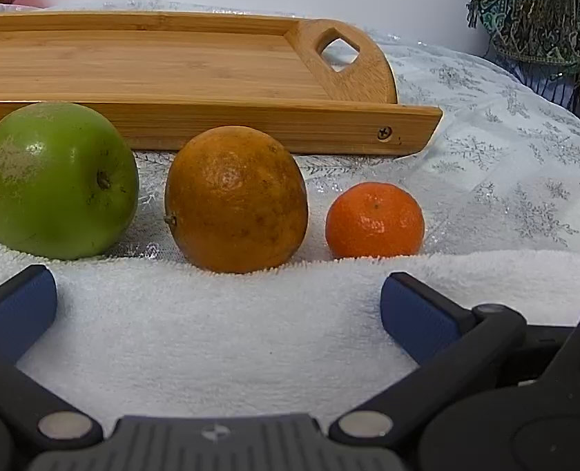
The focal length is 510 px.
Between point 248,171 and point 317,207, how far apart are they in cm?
6.8

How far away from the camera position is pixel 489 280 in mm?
156

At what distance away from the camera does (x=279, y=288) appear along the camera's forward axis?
0.521 ft

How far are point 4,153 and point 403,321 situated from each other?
12.9 centimetres

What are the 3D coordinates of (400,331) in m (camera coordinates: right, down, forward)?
(0.029, 0.026, 0.133)

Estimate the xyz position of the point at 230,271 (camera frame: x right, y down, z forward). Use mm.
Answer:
(-19, 12, 165)

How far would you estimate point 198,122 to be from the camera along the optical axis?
0.772ft

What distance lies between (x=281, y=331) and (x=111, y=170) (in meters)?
0.076

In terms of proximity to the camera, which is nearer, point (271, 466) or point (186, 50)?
point (271, 466)

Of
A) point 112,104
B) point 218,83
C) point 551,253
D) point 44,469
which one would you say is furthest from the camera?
point 218,83

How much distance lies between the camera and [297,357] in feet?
0.447

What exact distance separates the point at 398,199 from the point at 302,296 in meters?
0.056

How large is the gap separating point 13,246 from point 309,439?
133 mm

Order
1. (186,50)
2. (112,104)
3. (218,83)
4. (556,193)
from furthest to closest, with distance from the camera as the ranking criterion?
(186,50), (218,83), (556,193), (112,104)

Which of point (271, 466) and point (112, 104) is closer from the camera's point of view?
point (271, 466)

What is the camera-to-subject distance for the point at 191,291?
154 millimetres

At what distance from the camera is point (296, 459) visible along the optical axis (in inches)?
2.22

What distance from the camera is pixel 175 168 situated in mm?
165

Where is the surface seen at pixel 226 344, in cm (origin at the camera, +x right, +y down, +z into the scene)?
(-1.7, 3.0, 13.6)

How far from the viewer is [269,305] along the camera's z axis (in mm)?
151

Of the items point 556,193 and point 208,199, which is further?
point 556,193

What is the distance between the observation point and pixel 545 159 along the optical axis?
0.299 meters

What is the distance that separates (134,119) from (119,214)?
0.267 ft
